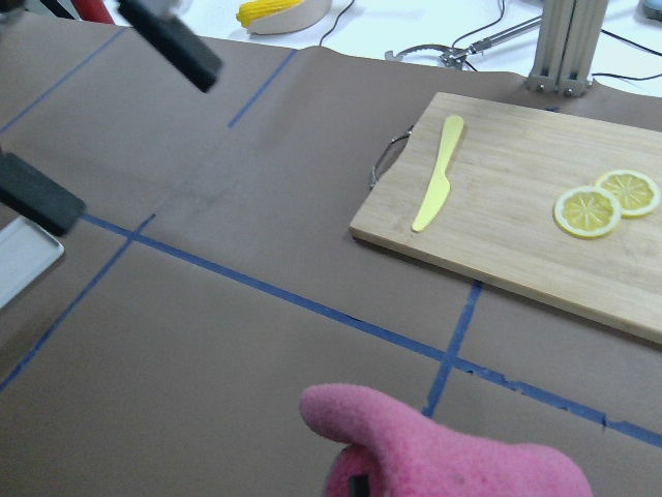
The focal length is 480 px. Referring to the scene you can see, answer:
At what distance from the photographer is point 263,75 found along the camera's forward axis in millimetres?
738

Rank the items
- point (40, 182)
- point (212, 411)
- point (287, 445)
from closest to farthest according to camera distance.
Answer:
point (40, 182) → point (287, 445) → point (212, 411)

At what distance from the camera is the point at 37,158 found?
0.719 m

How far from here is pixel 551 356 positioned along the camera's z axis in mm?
404

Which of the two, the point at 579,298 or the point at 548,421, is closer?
the point at 548,421

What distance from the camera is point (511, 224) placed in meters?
0.472

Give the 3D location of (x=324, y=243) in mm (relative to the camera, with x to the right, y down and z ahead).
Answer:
(-9, -3, 521)

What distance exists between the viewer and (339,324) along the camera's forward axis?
459 mm

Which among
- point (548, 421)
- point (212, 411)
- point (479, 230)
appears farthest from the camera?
point (479, 230)

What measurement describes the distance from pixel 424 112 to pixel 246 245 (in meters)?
0.274

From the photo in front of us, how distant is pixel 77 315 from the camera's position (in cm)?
52.7

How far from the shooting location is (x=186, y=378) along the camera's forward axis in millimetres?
457

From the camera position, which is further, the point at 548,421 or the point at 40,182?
the point at 548,421

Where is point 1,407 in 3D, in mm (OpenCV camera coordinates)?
(-331, 161, 476)

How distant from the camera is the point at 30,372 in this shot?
494 millimetres

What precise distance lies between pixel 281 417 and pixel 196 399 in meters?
0.086

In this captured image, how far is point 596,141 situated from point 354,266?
0.965 feet

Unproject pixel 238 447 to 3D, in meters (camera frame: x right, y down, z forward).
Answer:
(-0.080, 0.172, 0.409)

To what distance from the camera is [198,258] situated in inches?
21.38

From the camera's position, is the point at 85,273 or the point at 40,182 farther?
the point at 85,273

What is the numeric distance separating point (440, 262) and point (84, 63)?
77.3cm

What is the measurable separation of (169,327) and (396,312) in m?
0.234

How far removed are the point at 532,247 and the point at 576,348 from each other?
0.325 ft
